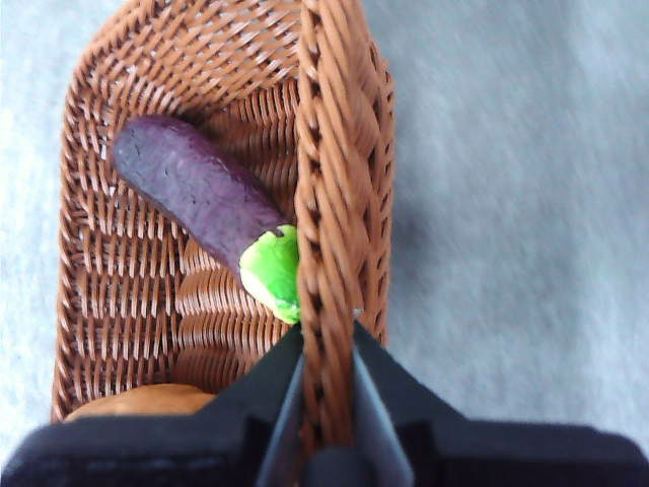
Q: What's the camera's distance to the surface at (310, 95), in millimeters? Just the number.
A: 122
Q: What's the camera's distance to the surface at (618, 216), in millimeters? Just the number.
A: 173
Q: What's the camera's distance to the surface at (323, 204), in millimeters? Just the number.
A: 114
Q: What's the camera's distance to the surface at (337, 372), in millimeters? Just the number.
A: 109
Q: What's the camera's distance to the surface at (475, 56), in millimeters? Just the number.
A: 211
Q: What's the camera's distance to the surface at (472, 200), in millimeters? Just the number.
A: 204
